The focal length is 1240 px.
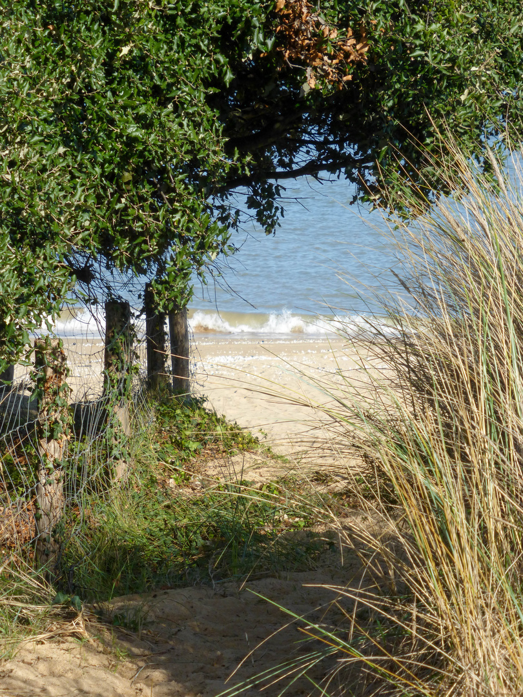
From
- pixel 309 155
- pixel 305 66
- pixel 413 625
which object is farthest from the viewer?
pixel 309 155

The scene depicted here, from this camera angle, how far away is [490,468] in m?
4.18

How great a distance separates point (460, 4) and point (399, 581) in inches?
211

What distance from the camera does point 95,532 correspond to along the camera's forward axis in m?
8.86

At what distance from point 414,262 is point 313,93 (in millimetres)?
3391

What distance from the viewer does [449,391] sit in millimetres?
4902

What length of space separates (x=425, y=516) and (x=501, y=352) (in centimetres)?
100

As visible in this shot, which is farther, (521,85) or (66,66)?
(521,85)

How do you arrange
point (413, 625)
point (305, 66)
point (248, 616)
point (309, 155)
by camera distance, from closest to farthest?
1. point (413, 625)
2. point (248, 616)
3. point (305, 66)
4. point (309, 155)

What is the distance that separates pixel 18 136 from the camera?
6.65m

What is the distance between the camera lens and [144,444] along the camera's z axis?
452 inches

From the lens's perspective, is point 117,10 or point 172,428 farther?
point 172,428

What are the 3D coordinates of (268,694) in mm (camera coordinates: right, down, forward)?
(32, 1489, 5344)

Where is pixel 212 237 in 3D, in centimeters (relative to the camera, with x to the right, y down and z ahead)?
(-34, -78, 868)

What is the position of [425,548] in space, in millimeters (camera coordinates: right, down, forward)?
(531, 648, 4031)

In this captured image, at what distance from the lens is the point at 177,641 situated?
643 centimetres

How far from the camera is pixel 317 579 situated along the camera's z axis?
738 cm

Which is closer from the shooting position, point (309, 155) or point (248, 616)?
point (248, 616)

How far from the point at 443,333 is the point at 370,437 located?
1150mm

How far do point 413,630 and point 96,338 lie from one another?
88.2ft

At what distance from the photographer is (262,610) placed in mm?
7043

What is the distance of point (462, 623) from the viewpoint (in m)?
3.82

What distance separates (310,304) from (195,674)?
28675 millimetres
